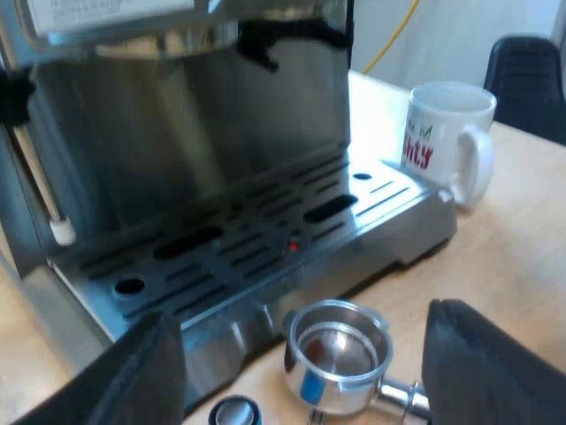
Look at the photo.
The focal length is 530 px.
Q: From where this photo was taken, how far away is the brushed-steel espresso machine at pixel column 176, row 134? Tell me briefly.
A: I'd estimate 0.393 m.
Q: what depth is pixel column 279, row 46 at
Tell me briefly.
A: The camera is 0.424 m from pixel column 279, row 46.
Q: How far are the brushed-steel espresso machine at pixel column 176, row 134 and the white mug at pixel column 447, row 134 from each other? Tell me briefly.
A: It's about 0.252 m.
